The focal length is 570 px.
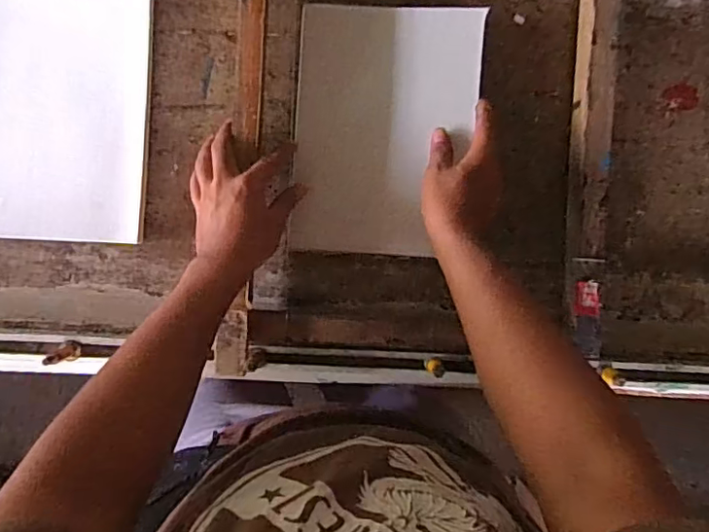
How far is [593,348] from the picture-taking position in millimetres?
607

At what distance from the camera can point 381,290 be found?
0.643 meters

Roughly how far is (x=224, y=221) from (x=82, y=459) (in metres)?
0.239

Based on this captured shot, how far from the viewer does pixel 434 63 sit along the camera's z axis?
60.9 centimetres

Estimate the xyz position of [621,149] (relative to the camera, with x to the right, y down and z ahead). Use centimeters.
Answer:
(30.8, -13.5, 65.5)

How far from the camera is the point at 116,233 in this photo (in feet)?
2.004

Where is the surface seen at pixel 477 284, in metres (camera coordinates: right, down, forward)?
(0.109, 0.016, 0.511)

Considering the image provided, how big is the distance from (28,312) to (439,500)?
0.478 metres

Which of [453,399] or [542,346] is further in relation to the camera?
[453,399]

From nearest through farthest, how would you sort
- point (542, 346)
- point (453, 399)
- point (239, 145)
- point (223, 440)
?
point (542, 346), point (239, 145), point (223, 440), point (453, 399)

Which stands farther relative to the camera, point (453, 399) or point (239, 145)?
point (453, 399)

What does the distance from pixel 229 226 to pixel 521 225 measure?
0.331 m

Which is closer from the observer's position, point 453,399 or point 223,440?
point 223,440

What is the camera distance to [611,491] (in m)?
0.380

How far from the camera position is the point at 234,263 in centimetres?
52.9

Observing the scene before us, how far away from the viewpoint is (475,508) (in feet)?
1.329

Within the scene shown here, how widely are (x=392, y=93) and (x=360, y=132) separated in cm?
5.4

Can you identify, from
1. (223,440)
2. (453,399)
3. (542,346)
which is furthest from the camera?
(453,399)

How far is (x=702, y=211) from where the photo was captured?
0.650 meters

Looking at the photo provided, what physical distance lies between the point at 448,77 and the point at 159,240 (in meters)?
0.363

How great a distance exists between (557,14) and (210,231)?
0.451 m

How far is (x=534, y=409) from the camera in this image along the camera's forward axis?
44.5cm

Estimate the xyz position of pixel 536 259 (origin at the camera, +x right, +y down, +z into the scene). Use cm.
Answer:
(20.7, -0.8, 65.2)
